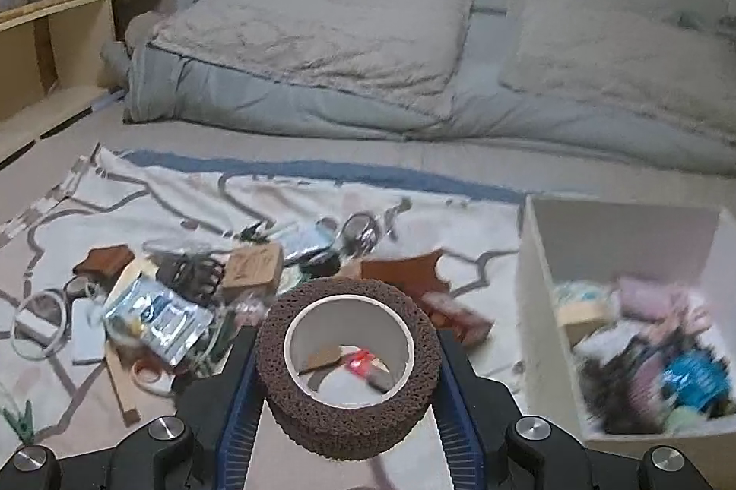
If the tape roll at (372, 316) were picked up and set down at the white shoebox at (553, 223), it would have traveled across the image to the right.
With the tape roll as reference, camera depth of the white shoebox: farther.
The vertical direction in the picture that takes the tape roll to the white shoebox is up.
